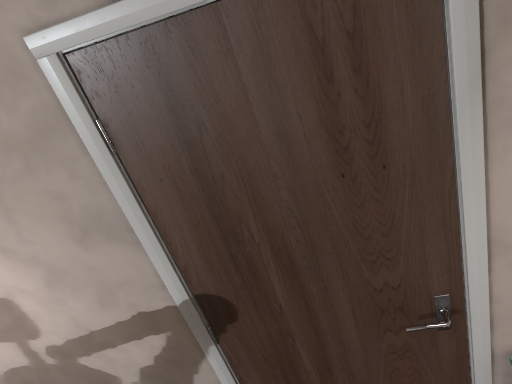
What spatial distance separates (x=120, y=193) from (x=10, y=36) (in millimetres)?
426

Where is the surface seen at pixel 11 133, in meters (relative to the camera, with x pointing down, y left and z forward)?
(-0.146, 0.610, 1.007)

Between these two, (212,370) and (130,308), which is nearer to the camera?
(130,308)

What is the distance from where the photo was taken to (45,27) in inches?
33.93

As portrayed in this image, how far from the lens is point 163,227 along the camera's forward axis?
44.23 inches

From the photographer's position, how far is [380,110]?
0.892 m

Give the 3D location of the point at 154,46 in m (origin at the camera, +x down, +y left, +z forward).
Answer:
(-0.312, 0.217, 0.864)

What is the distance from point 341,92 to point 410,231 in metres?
0.425

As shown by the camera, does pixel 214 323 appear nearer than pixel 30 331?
Yes

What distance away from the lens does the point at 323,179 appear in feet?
3.269

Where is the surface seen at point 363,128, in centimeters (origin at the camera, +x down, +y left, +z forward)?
(-14.4, -24.4, 91.7)

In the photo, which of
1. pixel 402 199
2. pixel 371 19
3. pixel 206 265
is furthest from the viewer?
pixel 206 265

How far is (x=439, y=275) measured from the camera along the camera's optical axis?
1123mm

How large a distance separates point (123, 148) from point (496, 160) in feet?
2.905

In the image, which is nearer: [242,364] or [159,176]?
[159,176]

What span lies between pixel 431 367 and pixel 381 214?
0.653 metres

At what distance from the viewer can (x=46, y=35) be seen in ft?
2.810

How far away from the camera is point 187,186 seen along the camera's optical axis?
104.4 cm

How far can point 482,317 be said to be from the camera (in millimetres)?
1170

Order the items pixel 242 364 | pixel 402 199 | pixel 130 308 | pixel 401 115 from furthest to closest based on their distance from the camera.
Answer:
1. pixel 242 364
2. pixel 130 308
3. pixel 402 199
4. pixel 401 115

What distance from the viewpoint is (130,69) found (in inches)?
35.24

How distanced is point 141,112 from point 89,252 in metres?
0.497

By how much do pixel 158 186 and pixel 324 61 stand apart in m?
0.518
